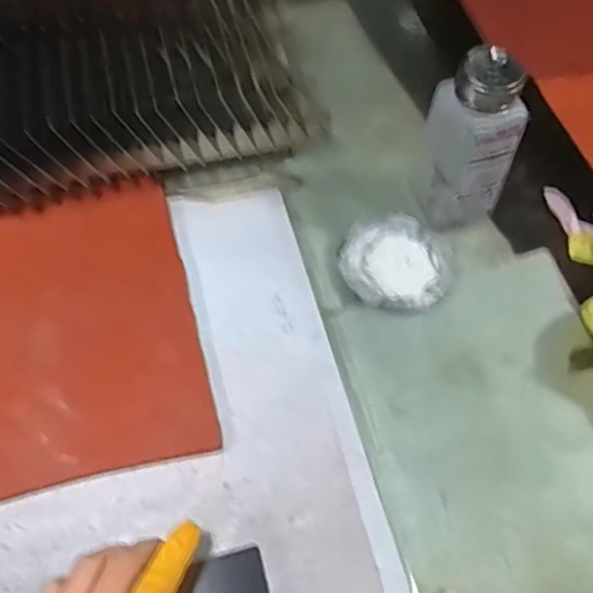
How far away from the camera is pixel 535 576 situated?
1.192 feet

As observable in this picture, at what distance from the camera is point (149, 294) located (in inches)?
17.21

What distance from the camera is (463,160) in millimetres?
424

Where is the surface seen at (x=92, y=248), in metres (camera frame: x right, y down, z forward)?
(-0.148, -0.035, 0.456)

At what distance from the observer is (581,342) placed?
17.47 inches

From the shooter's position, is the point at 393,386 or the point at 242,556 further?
the point at 393,386

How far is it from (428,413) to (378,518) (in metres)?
0.076

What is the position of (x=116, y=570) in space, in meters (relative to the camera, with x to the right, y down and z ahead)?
(-0.088, 0.133, 0.305)

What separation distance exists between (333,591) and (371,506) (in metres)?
0.051

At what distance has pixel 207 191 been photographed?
498mm

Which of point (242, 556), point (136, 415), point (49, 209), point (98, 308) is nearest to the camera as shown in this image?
point (242, 556)

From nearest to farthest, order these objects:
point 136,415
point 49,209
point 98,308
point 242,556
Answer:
point 242,556 < point 136,415 < point 98,308 < point 49,209

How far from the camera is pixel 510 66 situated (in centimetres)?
39.7

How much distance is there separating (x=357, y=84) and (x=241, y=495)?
36.6cm

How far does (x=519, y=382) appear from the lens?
421 millimetres

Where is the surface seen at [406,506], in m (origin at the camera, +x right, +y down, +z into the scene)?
(0.065, 0.125, 0.372)

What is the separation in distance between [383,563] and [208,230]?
26.1cm

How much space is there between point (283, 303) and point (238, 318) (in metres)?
0.034

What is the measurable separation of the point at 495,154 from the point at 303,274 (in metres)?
0.155

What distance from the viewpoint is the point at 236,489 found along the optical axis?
370 mm

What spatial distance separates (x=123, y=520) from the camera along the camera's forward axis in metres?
0.359

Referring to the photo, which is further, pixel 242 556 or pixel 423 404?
pixel 423 404

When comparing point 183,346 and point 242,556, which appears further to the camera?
point 183,346
